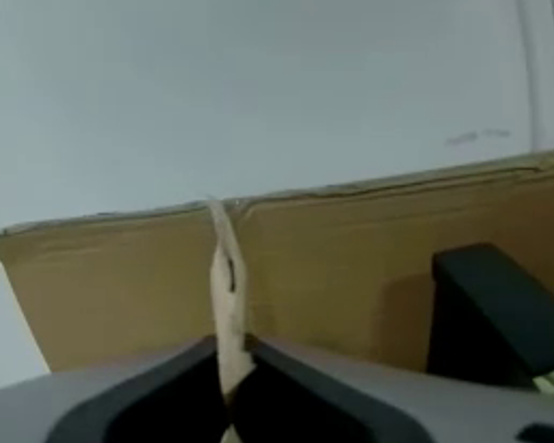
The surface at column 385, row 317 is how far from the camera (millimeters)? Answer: 280 millimeters.
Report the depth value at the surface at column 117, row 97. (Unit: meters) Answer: 0.254 meters.
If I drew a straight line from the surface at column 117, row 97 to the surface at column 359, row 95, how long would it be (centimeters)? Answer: 21.2 centimeters.
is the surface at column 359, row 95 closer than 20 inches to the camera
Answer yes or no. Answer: Yes.
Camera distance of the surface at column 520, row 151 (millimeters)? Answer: 256 millimeters.
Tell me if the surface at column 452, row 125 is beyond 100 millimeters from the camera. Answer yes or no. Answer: Yes.
